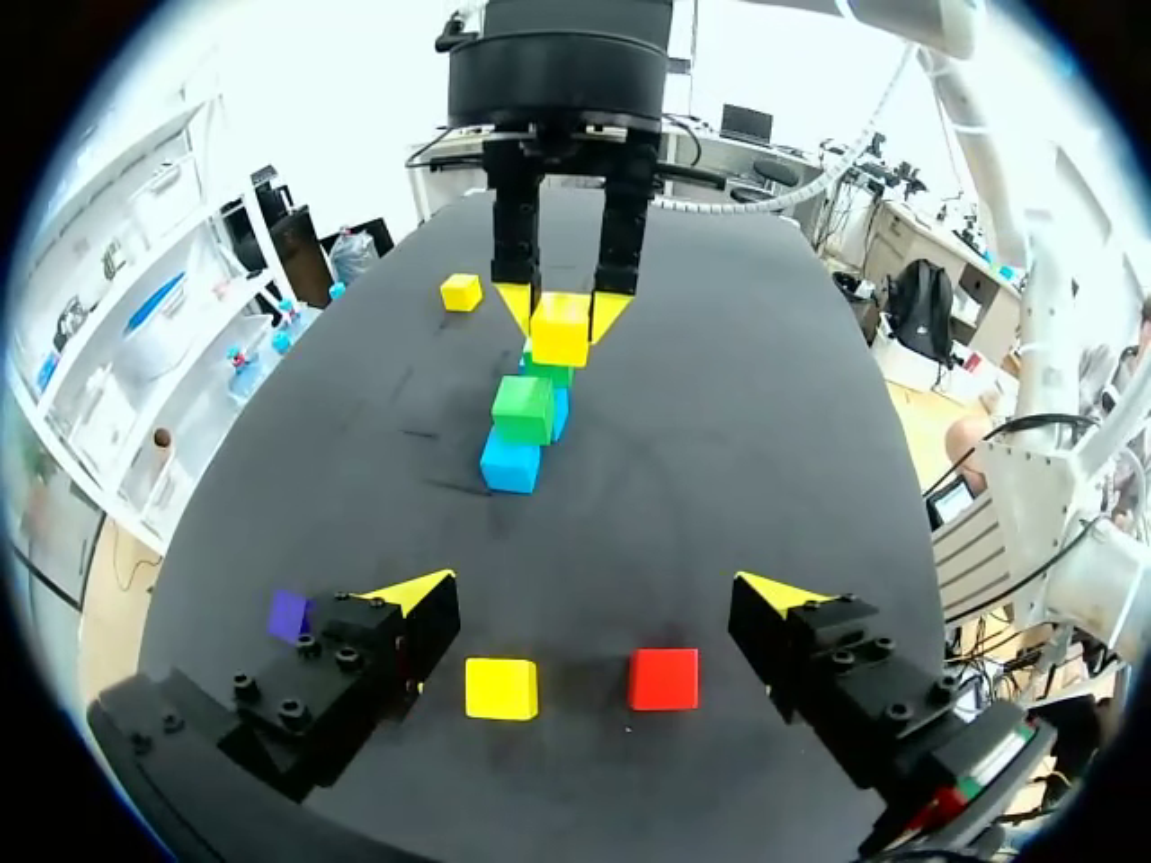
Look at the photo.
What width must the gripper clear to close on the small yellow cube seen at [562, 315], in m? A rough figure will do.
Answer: 0.03m.
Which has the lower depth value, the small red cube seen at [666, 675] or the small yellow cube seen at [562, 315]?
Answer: The small red cube.
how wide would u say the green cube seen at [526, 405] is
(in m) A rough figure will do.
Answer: 0.03m.
